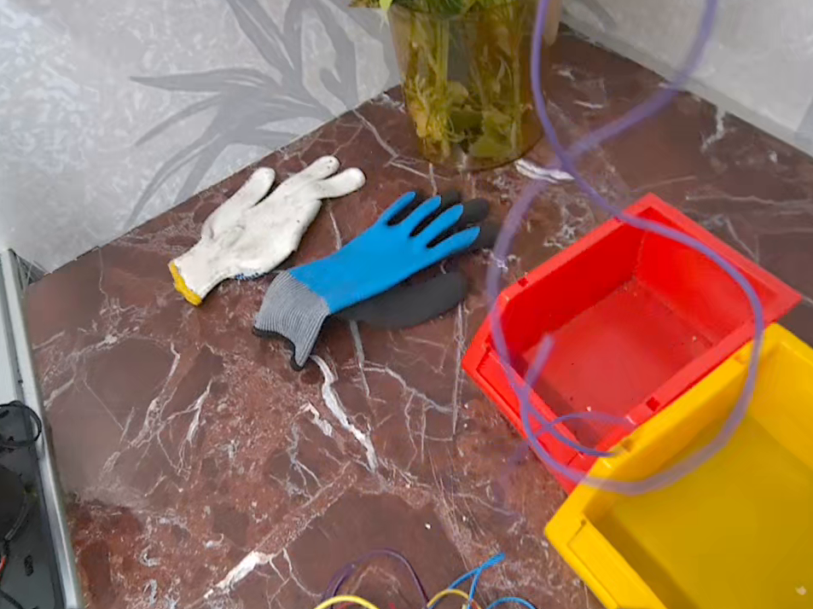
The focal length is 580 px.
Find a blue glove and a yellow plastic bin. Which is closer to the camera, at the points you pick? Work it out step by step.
Blue glove: pixel (408, 242), depth ≈ 52.4 cm
Yellow plastic bin: pixel (772, 548), depth ≈ 35.4 cm
Comparison: 35.4 < 52.4
Answer: yellow plastic bin
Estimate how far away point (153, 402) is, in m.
0.51
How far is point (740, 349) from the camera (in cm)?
35.2
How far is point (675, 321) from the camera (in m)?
0.45
